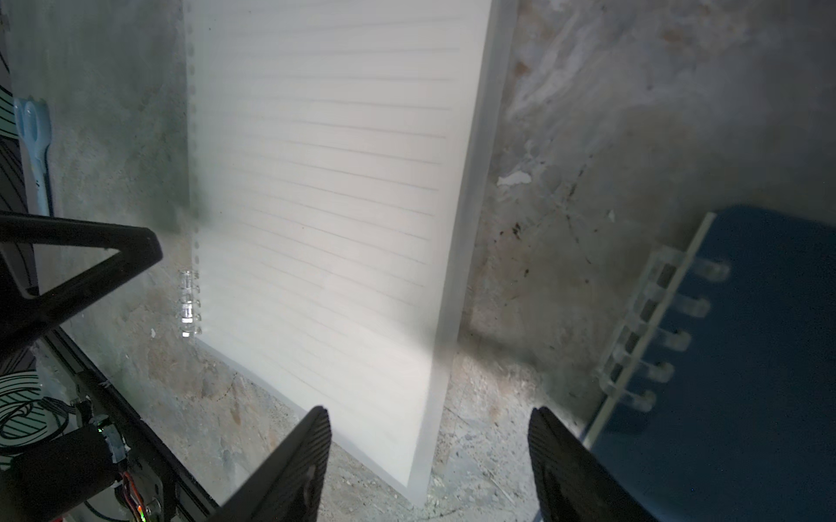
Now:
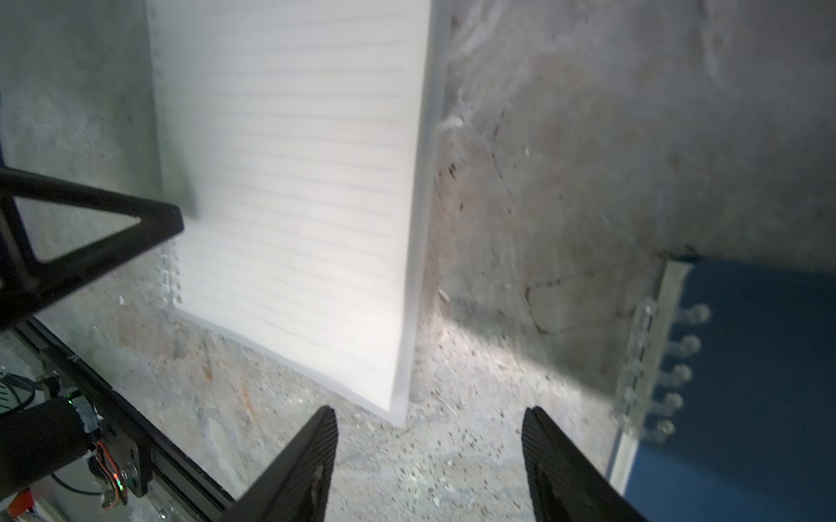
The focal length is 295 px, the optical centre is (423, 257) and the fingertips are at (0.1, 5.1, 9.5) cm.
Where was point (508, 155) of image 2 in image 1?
[587, 218]
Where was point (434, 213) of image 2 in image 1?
[493, 276]
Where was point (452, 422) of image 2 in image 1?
[507, 509]
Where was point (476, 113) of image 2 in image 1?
[547, 170]
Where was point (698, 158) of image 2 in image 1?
out of view
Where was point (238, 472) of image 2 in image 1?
out of view
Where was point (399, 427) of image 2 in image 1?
[426, 505]
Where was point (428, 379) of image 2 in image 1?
[480, 458]
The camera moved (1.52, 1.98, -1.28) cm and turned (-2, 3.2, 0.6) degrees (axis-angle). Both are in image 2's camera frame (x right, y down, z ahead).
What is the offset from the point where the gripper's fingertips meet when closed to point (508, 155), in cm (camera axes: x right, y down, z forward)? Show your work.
Match in image 1: (587, 218)
Lens distortion: small
Corrected for the turn = (587, 218) rotated by (2, -3.2, -0.6) degrees = (566, 207)
Shift in x = 566 − 508 = 58 px
Pixels from centre = 566 − 423 = 143 px
Depth = (focal length × move right − pixels from centre × move ahead) / shift = (295 × 1.52 − 143 × (-1.28)) / 58 = (448.4 − (-183.04)) / 58 = 631.44 / 58 = 10.9 cm
Right of the camera ≈ 3.2 cm
Down from the camera ≈ -3.5 cm
From the fingertips = (right, down, depth) − fingertips = (3.2, -3.5, 10.9) − (0.1, 5.1, 9.5) = (3.1, -8.6, 1.4) cm
Between the fingers? no
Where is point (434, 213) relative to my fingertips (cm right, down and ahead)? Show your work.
Match in image 1: (493, 276)
Lens distortion: small
Corrected for the turn = (493, 276) rotated by (2, -3.2, -0.6) degrees = (476, 265)
Shift in y = 265 − 213 = 52 px
Pixels from centre = 265 − 257 = 8 px
Depth = (focal length × move down − pixels from centre × move ahead) / shift = (295 × 1.98 − 8 × (-1.28)) / 52 = (584.1 − (-10.24)) / 52 = 594.34 / 52 = 11.4 cm
Right of the camera = (x − centre x) × depth / focal length = (434 − 423) × 11.4 / 295 = 0.4 cm
Down from the camera = (y − centre y) × depth / focal length = (213 − 257) × 11.4 / 295 = -1.7 cm
From the fingertips = (right, down, depth) − fingertips = (0.4, -1.7, 11.4) − (0.1, 5.1, 9.5) = (0.3, -6.8, 1.9) cm
Between the fingers? no
